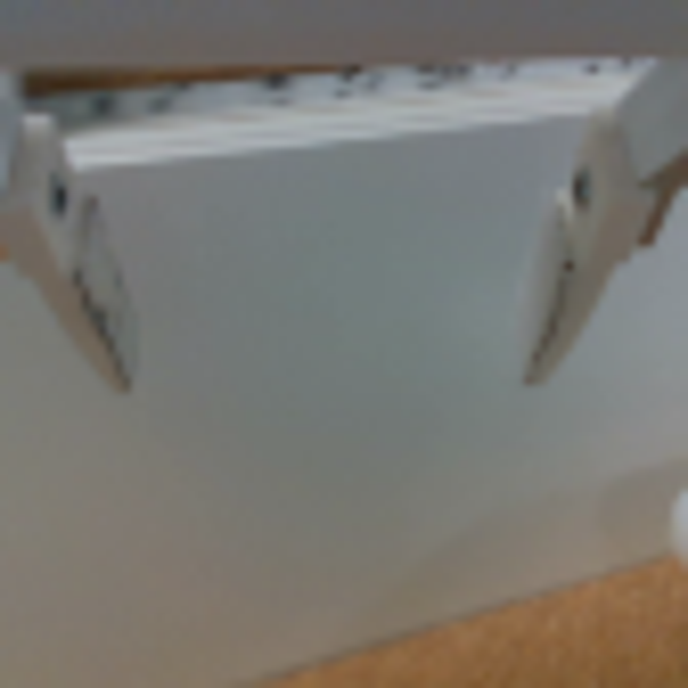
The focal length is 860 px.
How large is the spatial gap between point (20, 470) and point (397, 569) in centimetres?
18.5

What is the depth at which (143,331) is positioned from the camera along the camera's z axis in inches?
11.32

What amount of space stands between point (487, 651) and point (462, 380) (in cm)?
16.1

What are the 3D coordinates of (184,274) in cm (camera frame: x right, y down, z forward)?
(-5.5, -2.3, 28.3)

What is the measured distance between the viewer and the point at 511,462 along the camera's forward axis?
1.317 ft

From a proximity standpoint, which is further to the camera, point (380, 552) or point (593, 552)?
point (593, 552)

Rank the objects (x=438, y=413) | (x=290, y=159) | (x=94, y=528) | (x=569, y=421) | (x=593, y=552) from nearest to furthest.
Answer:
(x=290, y=159), (x=94, y=528), (x=438, y=413), (x=569, y=421), (x=593, y=552)

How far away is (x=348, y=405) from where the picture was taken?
0.341m

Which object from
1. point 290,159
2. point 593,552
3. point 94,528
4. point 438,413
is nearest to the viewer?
point 290,159

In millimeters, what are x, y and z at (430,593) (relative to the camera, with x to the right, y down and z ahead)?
(38, 123, 426)

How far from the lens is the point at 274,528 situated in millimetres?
358

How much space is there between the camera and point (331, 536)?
0.375 m

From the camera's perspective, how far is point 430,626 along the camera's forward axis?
0.439 m

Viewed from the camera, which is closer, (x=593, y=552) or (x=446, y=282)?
(x=446, y=282)

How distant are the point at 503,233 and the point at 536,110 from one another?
0.152ft

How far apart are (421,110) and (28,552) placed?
21.4 centimetres

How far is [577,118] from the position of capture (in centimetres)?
31.6

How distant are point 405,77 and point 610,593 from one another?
301 millimetres

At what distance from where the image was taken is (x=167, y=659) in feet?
1.211

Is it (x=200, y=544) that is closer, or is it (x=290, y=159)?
(x=290, y=159)

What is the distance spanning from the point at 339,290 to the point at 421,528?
14.0 cm

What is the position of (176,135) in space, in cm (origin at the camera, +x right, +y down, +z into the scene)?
(-5.7, -6.8, 28.1)

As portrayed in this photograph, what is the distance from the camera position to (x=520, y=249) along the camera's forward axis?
33.8cm
